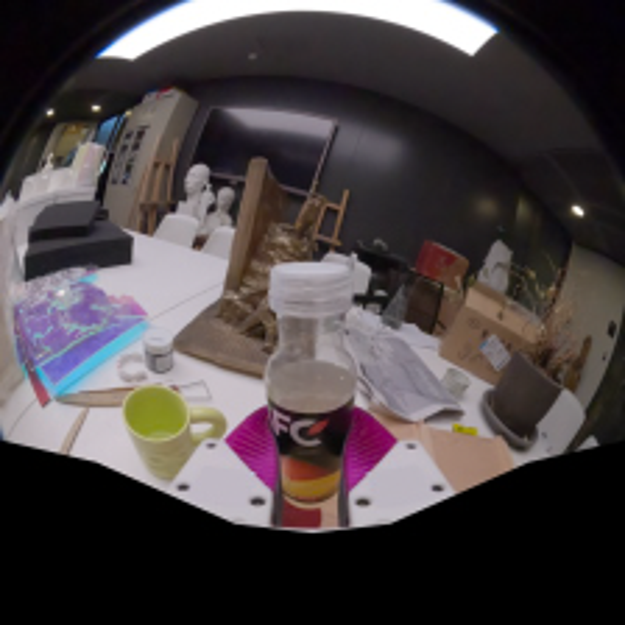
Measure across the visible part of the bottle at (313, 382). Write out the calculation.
True size ≈ 4.0 cm
Endpoints: (266, 382), (355, 382)
Size in pixels = 355 - 266 = 89 px
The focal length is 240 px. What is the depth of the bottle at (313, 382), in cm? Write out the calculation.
Depth = focal length · true size / size in pixels = 240 · 4.0 / 89 = 10.8 cm
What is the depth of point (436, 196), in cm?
205.3
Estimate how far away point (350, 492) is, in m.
0.067
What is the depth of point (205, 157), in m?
2.084
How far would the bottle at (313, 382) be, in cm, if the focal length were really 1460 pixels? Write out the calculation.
Depth = focal length · true size / size in pixels = 1460 · 4.0 / 89 = 65.6 cm
